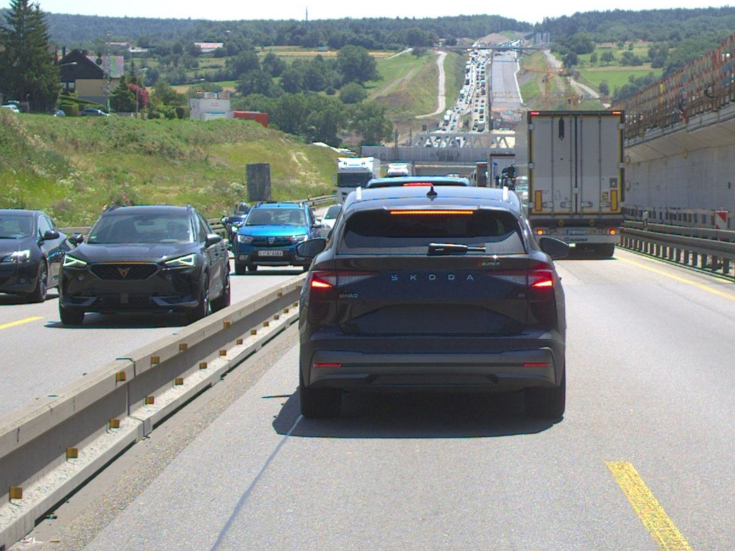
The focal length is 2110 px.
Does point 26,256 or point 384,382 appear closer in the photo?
point 384,382

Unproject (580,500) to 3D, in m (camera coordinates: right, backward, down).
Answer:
(1.07, -10.60, 1.13)

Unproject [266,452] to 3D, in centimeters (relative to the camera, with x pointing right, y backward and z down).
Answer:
(-61, -1276, 106)

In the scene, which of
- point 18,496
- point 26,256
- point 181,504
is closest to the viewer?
point 18,496

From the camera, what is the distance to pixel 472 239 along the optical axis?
44.3 ft

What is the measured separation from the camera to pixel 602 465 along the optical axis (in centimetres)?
1200

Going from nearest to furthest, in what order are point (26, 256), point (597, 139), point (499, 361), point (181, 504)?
point (181, 504) → point (499, 361) → point (26, 256) → point (597, 139)

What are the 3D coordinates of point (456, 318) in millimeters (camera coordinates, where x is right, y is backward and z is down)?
(568, -13489, 270)

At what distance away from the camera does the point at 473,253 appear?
1334 centimetres

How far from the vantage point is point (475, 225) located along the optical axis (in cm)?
1372

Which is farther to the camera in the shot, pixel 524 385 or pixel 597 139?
pixel 597 139

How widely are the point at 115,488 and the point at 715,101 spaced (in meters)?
62.6

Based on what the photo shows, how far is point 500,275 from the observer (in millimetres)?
13400

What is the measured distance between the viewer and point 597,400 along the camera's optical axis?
1581 centimetres

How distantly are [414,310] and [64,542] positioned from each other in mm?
4347

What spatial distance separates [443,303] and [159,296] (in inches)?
551

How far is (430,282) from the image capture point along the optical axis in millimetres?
13432

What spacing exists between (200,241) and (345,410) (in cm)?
1395

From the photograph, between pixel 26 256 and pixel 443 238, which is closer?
pixel 443 238

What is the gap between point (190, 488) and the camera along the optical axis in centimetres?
1124

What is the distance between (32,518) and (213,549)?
88 centimetres

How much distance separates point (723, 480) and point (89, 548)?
3704 millimetres

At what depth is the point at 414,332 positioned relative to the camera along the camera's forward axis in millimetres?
13399
